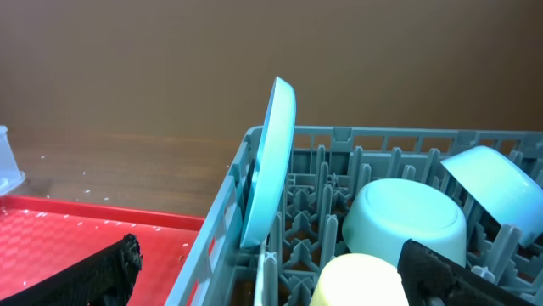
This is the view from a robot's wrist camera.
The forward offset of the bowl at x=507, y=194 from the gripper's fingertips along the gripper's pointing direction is 15.5 centimeters.
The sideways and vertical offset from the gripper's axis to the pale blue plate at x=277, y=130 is 0.6 centimeters to the right and 0.2 centimeters up.
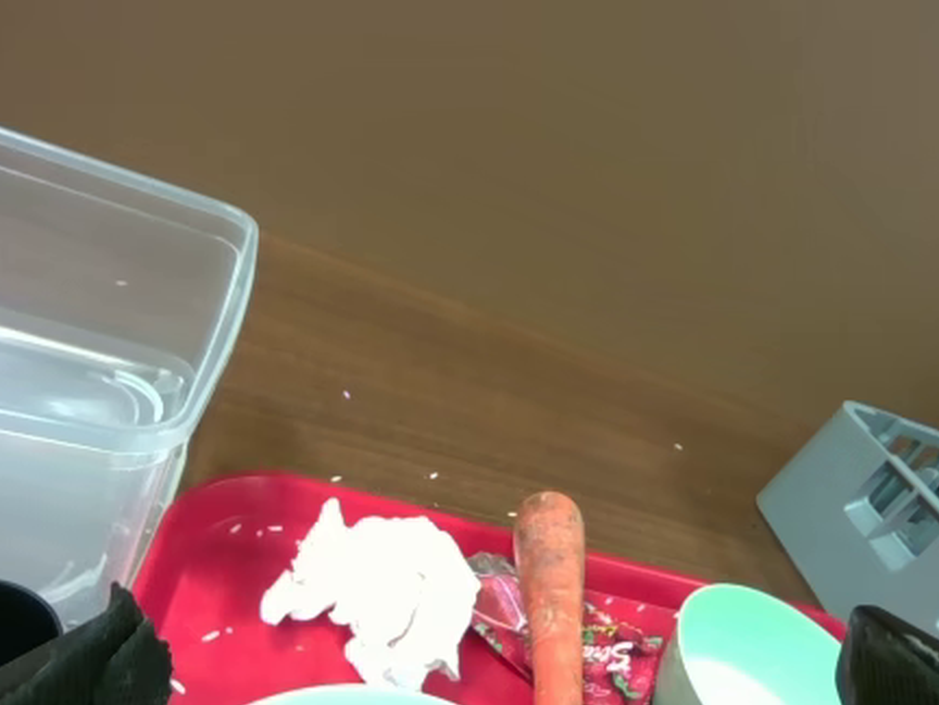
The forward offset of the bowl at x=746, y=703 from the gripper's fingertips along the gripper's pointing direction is 17.9 centimeters.
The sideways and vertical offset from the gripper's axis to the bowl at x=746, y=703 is 12.3 centimeters to the right and 22.4 centimeters down.
